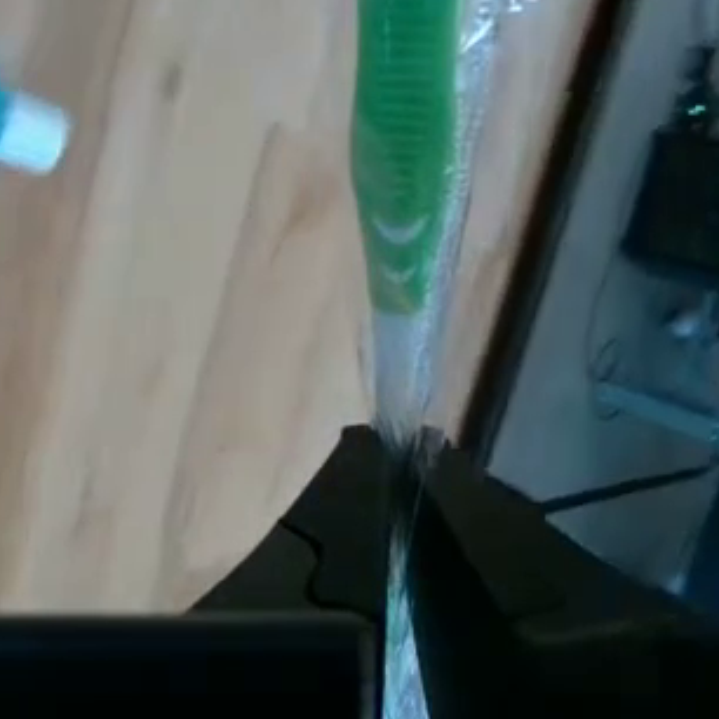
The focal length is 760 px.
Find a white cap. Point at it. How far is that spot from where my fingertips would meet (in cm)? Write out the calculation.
Where the fingertips would meet: pixel (390, 459), depth ≈ 10.9 cm
White cap: pixel (34, 135), depth ≈ 23.3 cm
Ahead = object depth - fingertip depth = 23.3 - 10.9 = 12.4 cm
Right of the fingertips ≈ -9.7 cm
Down from the fingertips ≈ -7.8 cm
Straight-line distance = √(ahead² + right² + down²) = √(12.4² + (-9.7)² + (-7.8)²) = 17.6 cm
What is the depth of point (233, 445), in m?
0.369
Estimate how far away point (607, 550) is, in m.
3.817
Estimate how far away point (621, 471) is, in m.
3.662
